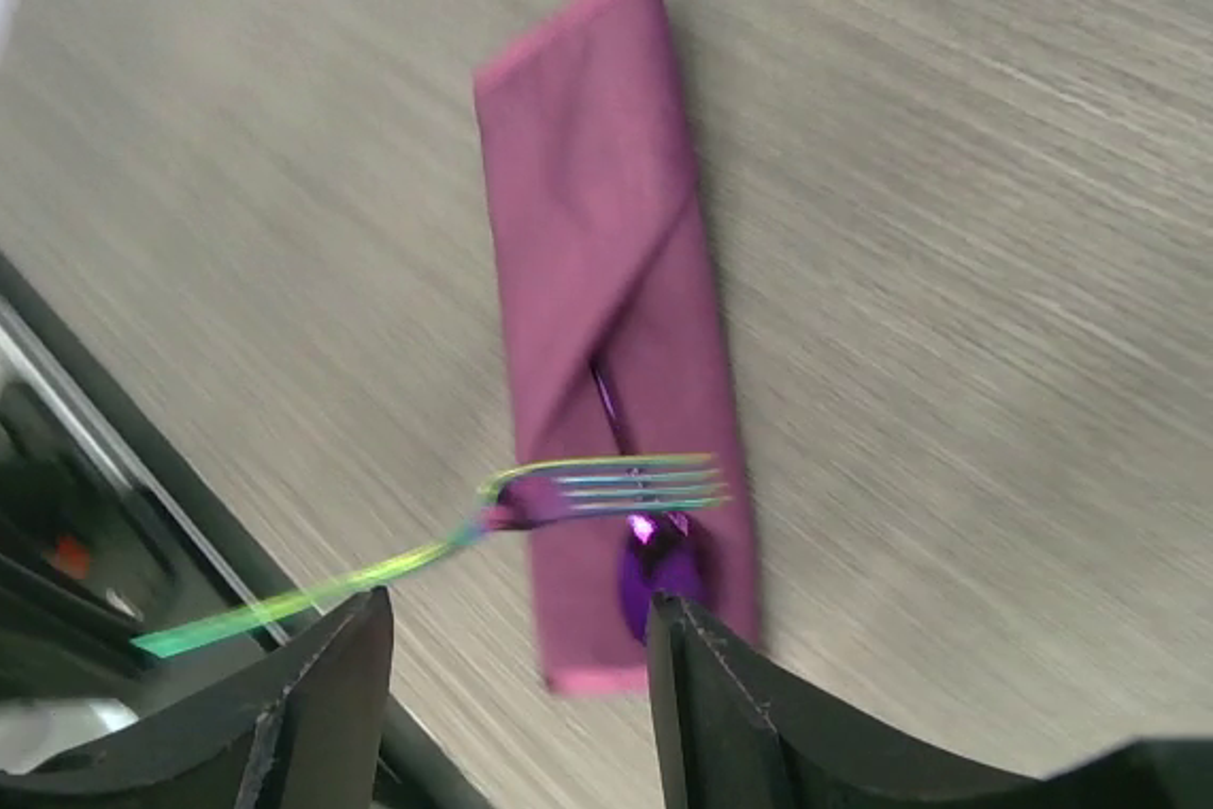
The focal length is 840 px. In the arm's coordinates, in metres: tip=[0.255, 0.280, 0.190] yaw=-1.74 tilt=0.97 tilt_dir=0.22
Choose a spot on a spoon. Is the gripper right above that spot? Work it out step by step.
Spoon: at (662, 548)
Where the gripper would land: (755, 561)
Offset right in the picture ≈ -0.029 m
Offset up in the picture ≈ 0.005 m
Picture right, in the arm's axes = (cos(yaw), sin(yaw)) = (cos(-1.74), sin(-1.74)) = (-0.168, -0.986)
Picture up, in the arm's axes = (-sin(yaw), cos(yaw)) = (0.986, -0.168)
Move = offset right * picture right + offset up * picture up = -0.029 * (-0.168, -0.986) + 0.005 * (0.986, -0.168) = (0.010, 0.028) m
New position = tip + move = (0.255, 0.280) + (0.010, 0.028) = (0.265, 0.308) m
Length of the move = sqrt(0.010^2 + 0.028^2) = 0.030 m
Lined up (within 0.02 m)? 0.030 >= 0.02, so no
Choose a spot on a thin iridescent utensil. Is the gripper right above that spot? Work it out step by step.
Thin iridescent utensil: at (539, 494)
Where the gripper would land: (755, 561)
Offset right in the picture ≈ -0.080 m
Offset up in the picture ≈ 0.024 m
Picture right, in the arm's axes = (cos(yaw), sin(yaw)) = (cos(-1.74), sin(-1.74)) = (-0.168, -0.986)
Picture up, in the arm's axes = (-sin(yaw), cos(yaw)) = (0.986, -0.168)
Move = offset right * picture right + offset up * picture up = -0.080 * (-0.168, -0.986) + 0.024 * (0.986, -0.168) = (0.037, 0.075) m
New position = tip + move = (0.255, 0.280) + (0.037, 0.075) = (0.292, 0.355) m
Length of the move = sqrt(0.037^2 + 0.075^2) = 0.084 m
Lined up (within 0.02 m)? 0.084 >= 0.02, so no
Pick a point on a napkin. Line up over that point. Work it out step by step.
Napkin: at (590, 164)
Where the gripper would land: (755, 561)
Offset right in the picture ≈ -0.053 m
Offset up in the picture ≈ 0.141 m
Picture right, in the arm's axes = (cos(yaw), sin(yaw)) = (cos(-1.74), sin(-1.74)) = (-0.168, -0.986)
Picture up, in the arm's axes = (-sin(yaw), cos(yaw)) = (0.986, -0.168)
Move = offset right * picture right + offset up * picture up = -0.053 * (-0.168, -0.986) + 0.141 * (0.986, -0.168) = (0.148, 0.029) m
New position = tip + move = (0.255, 0.280) + (0.148, 0.029) = (0.403, 0.309) m
Length of the move = sqrt(0.148^2 + 0.029^2) = 0.151 m
Lined up before the move (within 0.02 m)? 0.151 >= 0.02, so no
